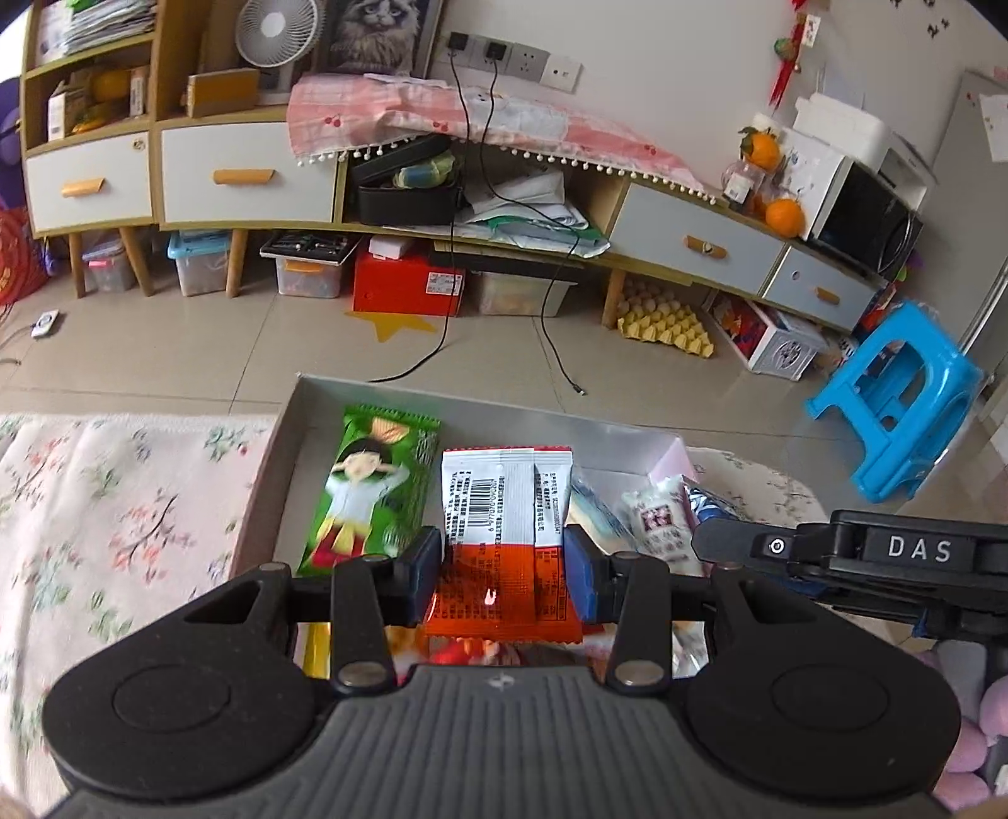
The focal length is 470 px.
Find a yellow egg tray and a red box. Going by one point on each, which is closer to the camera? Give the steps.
Yellow egg tray: pixel (668, 322), depth ≈ 115.6 cm
Red box: pixel (410, 284), depth ≈ 90.4 cm
Compare the depths: 90.4 < 115.6
Closer to the camera: red box
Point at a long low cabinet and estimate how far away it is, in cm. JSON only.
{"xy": [252, 171], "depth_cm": 66.2}
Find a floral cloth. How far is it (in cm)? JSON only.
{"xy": [114, 523], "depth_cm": 19.3}
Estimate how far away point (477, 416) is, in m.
0.28
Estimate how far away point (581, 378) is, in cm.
95.3
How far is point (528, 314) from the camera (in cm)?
104.9
